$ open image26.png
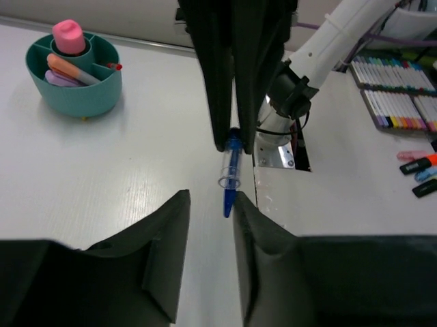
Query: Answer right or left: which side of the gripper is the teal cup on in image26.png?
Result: Left.
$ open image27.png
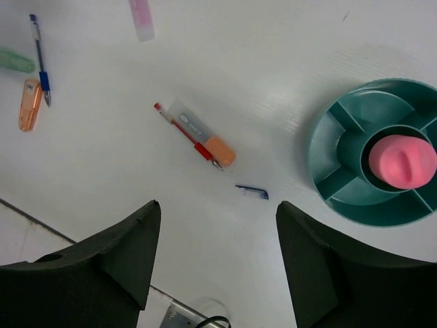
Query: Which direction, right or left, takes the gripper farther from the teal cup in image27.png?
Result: Left.
